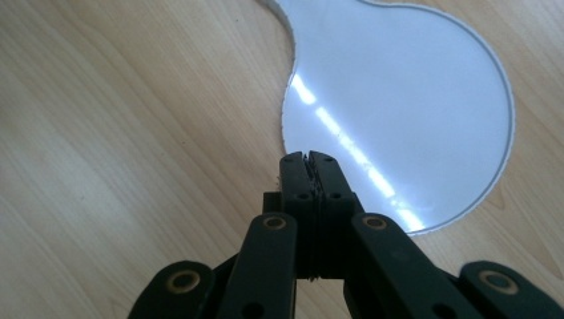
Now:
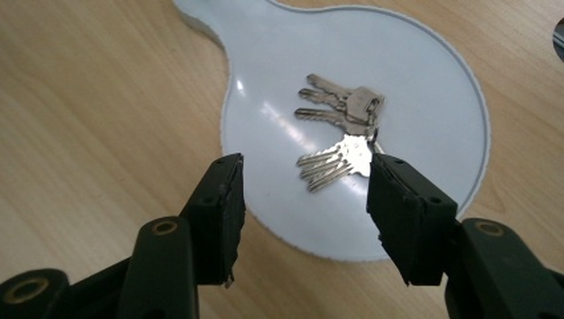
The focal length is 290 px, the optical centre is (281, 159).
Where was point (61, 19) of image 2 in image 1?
out of view
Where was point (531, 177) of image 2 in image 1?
[532, 184]
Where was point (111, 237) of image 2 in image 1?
[172, 191]
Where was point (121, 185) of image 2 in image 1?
[182, 147]
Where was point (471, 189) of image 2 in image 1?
[484, 190]
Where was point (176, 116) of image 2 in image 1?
[236, 88]
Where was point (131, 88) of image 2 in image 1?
[193, 54]
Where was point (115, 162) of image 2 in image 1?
[176, 125]
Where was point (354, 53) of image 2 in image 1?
[411, 54]
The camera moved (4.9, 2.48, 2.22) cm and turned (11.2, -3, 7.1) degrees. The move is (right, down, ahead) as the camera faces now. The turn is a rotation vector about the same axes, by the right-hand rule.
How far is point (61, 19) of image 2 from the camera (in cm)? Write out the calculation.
In image 1: out of view, so can't triangulate
Estimated depth: about 22.6 cm
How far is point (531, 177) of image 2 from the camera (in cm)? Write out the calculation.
In image 1: (532, 184)
Lens distortion: small
Without the rotation = (532, 184) rotated by (-11.2, 3, -7.1) degrees = (572, 210)
Parallax in x = 572 - 531 = 41 px
Pixels from centre = 572 - 281 = 291 px
Depth = (focal length * move right - pixels from centre * move ahead) / parallax = (290 * 4.9 - 291 * 2.22) / 41 = (1421 - 646.02) / 41 = 774.98 / 41 = 18.9 cm
